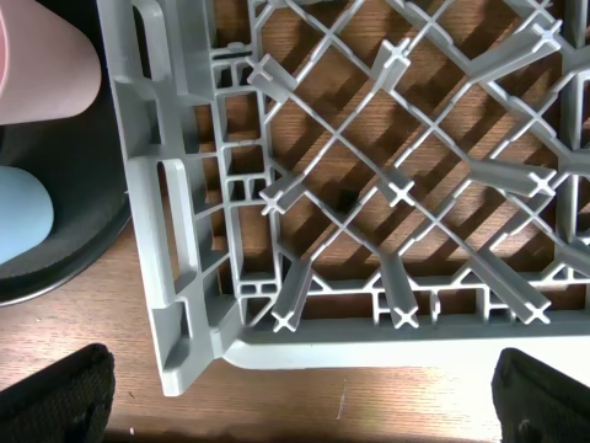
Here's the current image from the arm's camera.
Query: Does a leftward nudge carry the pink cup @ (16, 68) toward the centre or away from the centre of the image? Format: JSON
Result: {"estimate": "away from the centre"}
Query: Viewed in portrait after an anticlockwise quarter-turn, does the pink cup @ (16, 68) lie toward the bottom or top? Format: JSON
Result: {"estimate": "bottom"}
